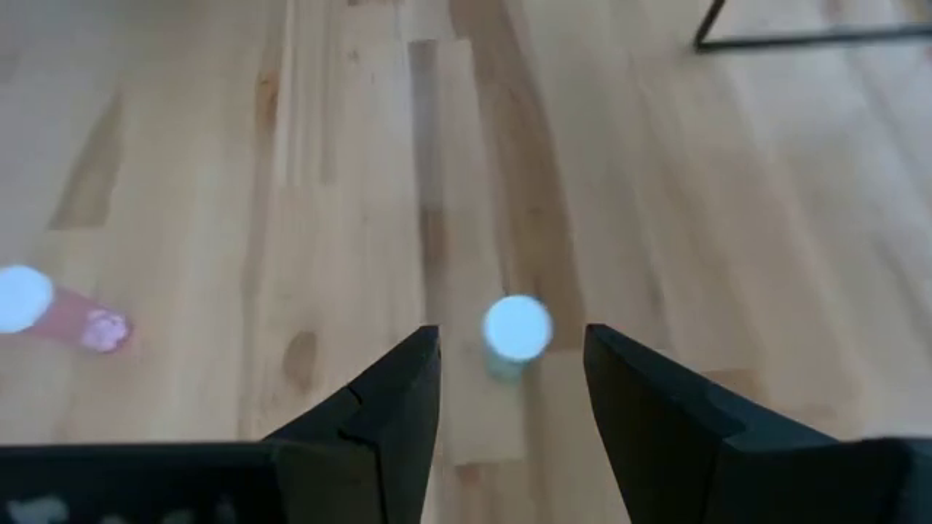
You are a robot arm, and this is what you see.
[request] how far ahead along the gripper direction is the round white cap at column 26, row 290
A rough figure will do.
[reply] 8 cm.
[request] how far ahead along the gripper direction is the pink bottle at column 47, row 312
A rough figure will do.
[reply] 8 cm.
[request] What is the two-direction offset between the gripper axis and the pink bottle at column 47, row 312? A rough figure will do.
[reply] Left by 19 cm, down by 3 cm.
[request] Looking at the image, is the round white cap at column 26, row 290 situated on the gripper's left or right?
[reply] Left.
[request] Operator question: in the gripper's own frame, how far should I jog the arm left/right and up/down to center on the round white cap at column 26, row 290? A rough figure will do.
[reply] Left by 19 cm, down by 2 cm.
